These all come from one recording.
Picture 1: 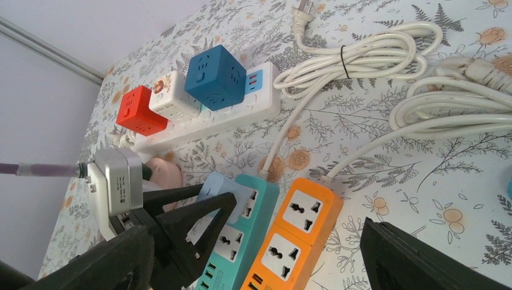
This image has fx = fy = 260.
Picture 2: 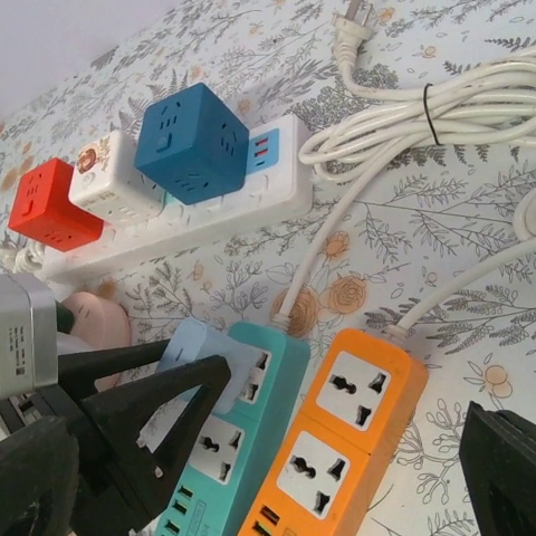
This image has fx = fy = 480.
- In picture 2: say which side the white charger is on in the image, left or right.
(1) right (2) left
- 2
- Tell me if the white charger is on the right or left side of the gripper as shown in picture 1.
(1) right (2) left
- 2
